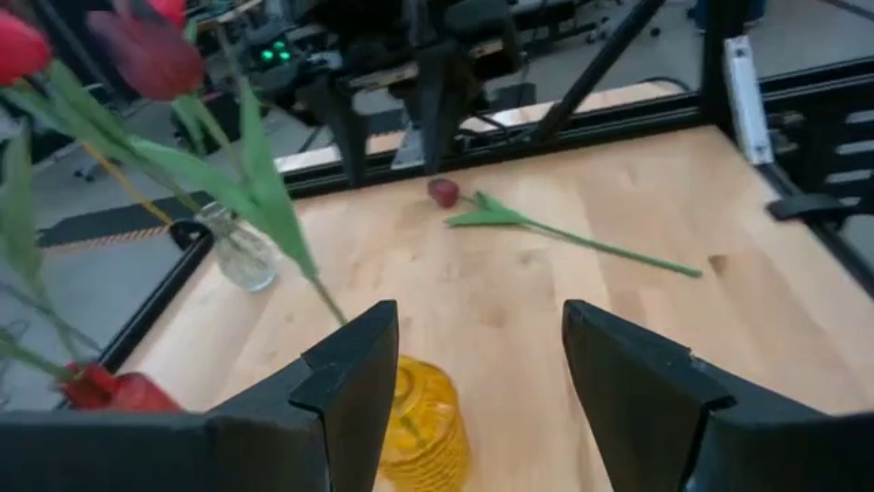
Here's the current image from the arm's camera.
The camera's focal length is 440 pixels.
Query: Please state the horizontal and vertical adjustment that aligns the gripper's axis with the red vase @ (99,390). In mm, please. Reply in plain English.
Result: The alignment correction needed for the red vase @ (99,390) in the gripper's frame is 260 mm left and 149 mm down.
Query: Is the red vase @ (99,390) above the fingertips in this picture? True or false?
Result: False.
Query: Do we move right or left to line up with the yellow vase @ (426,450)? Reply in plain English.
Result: Relative to the gripper, the yellow vase @ (426,450) is on the left.
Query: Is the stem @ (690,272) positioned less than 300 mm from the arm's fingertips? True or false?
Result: false
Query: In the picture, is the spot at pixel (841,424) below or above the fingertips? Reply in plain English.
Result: In the picture, the spot at pixel (841,424) is below the fingertips.
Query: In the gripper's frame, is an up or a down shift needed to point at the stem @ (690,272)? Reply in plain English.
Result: For pointing at the stem @ (690,272), the required vertical shift in gripper coordinates is down.
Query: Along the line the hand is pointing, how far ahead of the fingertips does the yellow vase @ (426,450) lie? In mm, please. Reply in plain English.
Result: To be level with the yellow vase @ (426,450), the gripper must still advance 104 mm.
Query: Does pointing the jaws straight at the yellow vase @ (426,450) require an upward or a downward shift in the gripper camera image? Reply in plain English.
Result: To line up on the yellow vase @ (426,450), the camera view shows the gripper should go down.
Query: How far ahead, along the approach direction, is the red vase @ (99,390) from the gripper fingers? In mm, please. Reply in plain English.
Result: The approach depth from the fingertips to the red vase @ (99,390) is about 168 mm.
